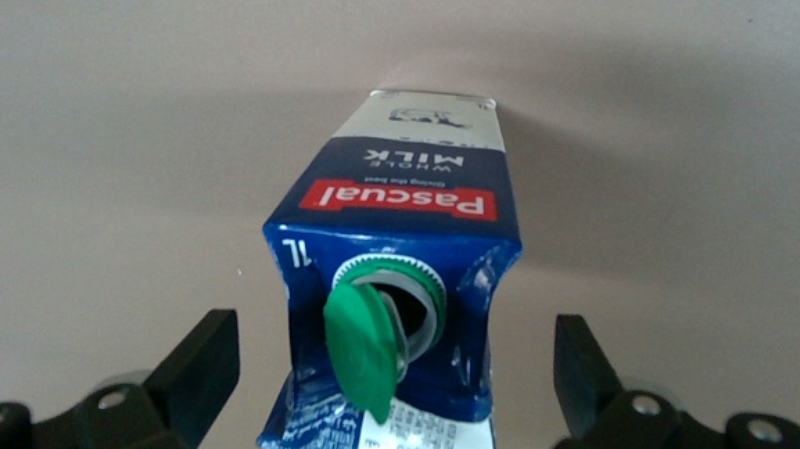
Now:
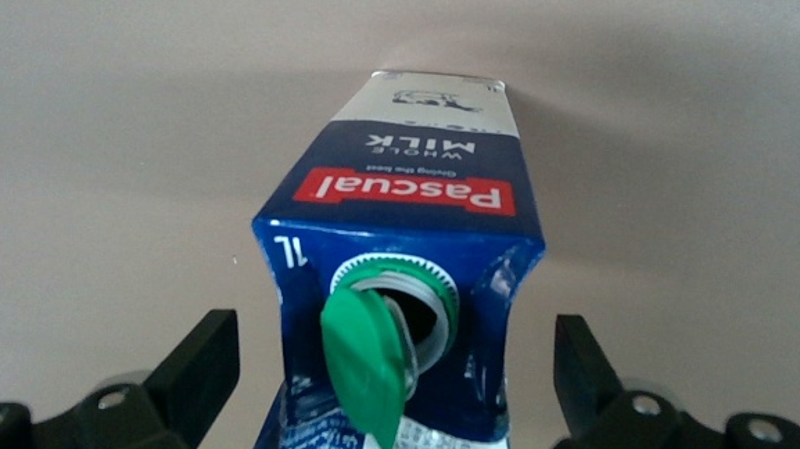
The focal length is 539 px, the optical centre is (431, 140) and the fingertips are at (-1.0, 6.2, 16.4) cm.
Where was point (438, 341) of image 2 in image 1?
[427, 332]
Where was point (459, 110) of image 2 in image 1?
[450, 126]
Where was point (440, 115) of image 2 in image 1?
[432, 132]
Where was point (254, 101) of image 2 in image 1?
[259, 119]
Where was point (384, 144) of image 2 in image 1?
[381, 158]
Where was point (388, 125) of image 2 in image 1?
[385, 141]
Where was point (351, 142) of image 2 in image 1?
[350, 156]
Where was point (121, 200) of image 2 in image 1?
[129, 213]
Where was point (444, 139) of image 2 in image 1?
[435, 153]
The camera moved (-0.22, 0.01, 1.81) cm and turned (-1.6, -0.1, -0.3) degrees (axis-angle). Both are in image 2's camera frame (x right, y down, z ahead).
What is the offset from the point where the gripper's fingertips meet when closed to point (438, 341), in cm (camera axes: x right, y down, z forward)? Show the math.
Match in image 1: (427, 332)
Lens distortion: small
Corrected for the turn = (427, 332) rotated by (1.6, 0.1, 0.3) degrees = (427, 315)
Shift in y = 315 - 341 = -26 px
Pixels from centre = 315 - 140 = 175 px
Depth = (focal length * move down - pixels from centre * move ahead) / shift = (539 * 0.01 - 175 * 1.81) / (-26) = (5.39 - 316.75) / (-26) = -311.36 / (-26) = 12.0 cm
Right of the camera = (x - centre x) * depth / focal length = (438 - 431) * 12.0 / 539 = 0.2 cm
Down from the camera = (y - centre y) * depth / focal length = (341 - 140) * 12.0 / 539 = 4.5 cm
From the fingertips = (right, down, depth) - fingertips = (0.2, 4.5, 12.0) - (-1.0, 6.2, 16.4) = (1.2, -1.7, -4.4) cm
Would the fingertips close on that exact spot? no
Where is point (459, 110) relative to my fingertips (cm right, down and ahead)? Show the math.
Match in image 1: (450, 126)
Lens distortion: small
Corrected for the turn = (450, 126) rotated by (1.6, 0.1, 0.3) degrees = (451, 111)
Shift in x = 451 - 459 = -8 px, too small to triangulate
Depth ~ 22.7 cm
Right of the camera = (x - centre x) * depth / focal length = (459 - 431) * 22.7 / 539 = 1.2 cm
Down from the camera = (y - centre y) * depth / focal length = (110 - 140) * 22.7 / 539 = -1.3 cm
From the fingertips = (right, down, depth) - fingertips = (1.2, -1.3, 22.7) - (-1.0, 6.2, 16.4) = (2.2, -7.5, 6.3) cm
Would the fingertips close on that exact spot? no
